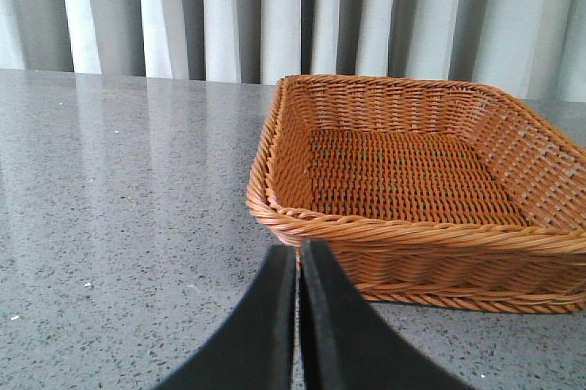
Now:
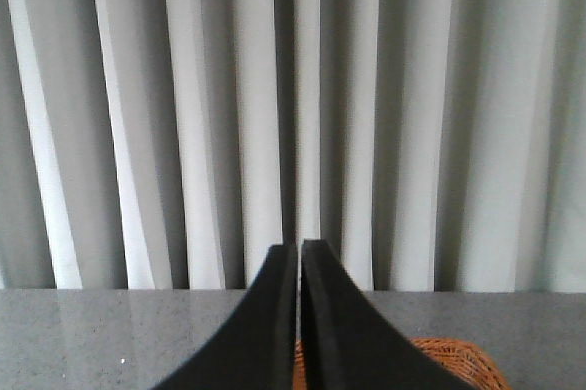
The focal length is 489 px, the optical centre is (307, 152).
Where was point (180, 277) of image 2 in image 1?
[196, 73]
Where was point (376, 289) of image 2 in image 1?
hidden
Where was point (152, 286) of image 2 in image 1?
[169, 74]
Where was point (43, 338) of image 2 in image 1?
[64, 94]
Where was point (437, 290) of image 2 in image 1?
hidden
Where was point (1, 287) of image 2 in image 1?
[22, 68]
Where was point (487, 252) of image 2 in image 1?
[503, 53]
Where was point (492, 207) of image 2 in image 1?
[513, 1]
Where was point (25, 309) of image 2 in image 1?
[45, 79]
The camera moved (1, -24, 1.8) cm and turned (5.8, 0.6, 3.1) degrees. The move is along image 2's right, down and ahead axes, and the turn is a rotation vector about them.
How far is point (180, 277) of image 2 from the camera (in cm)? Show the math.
In image 1: (196, 73)
Lens distortion: small
Without the rotation = (196, 73) rotated by (-5.8, -0.6, -3.1) degrees = (189, 129)
Parallax in y = 129 − 277 = -148 px
Pixels from centre = 129 − 152 = -23 px
Depth = (focal length × move down − pixels from centre × move ahead) ÷ parallax = (489 × (-24) − (-23) × 1.8) ÷ (-148) = (-11736 − (-41.4)) ÷ (-148) = -11694.6 ÷ (-148) = 79.0 cm
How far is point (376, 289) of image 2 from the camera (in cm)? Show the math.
In image 1: hidden, so can't triangulate
Estimated depth ≈ 78.8 cm
